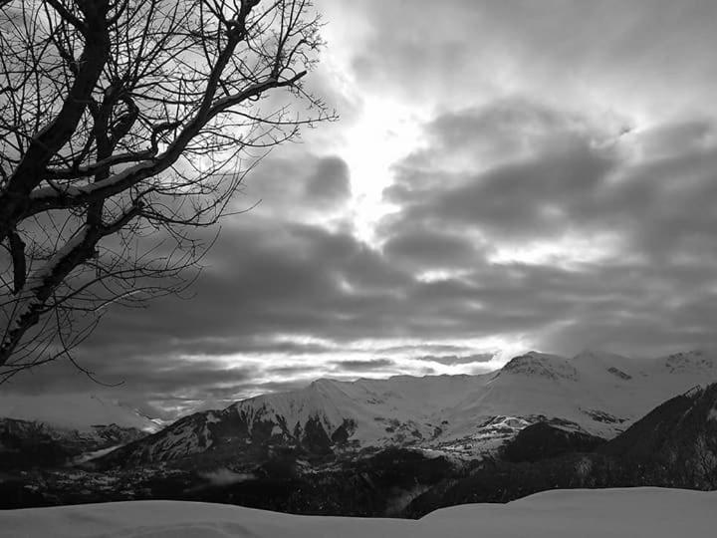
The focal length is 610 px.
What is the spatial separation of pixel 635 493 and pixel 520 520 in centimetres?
254

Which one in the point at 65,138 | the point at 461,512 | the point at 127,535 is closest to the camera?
the point at 127,535

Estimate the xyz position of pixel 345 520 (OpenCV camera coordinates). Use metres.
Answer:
(-0.12, 2.27, 5.50)

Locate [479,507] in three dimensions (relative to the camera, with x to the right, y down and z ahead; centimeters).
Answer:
(136, 267, 677)

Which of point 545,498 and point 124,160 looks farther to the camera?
point 545,498

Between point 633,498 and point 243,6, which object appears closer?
point 243,6

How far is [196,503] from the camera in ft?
19.8

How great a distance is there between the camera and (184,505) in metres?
5.85

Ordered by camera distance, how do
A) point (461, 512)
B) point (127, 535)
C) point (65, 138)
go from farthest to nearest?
point (461, 512)
point (65, 138)
point (127, 535)

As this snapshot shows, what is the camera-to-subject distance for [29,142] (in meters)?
5.39

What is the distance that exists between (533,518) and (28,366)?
489 centimetres

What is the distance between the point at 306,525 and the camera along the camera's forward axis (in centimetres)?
502

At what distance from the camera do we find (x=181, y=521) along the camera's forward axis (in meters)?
5.03

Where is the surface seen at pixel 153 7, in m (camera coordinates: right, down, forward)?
(-1.70, -2.18, 5.11)

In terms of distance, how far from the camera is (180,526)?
14.3 feet

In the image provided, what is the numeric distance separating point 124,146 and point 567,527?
5.69m

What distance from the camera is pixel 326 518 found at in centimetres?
563

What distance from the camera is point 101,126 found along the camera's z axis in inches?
233

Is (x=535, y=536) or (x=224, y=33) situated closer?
(x=535, y=536)

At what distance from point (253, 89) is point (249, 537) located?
405cm

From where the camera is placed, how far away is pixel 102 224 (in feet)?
20.8

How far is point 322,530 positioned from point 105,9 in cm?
469

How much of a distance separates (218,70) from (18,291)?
299cm
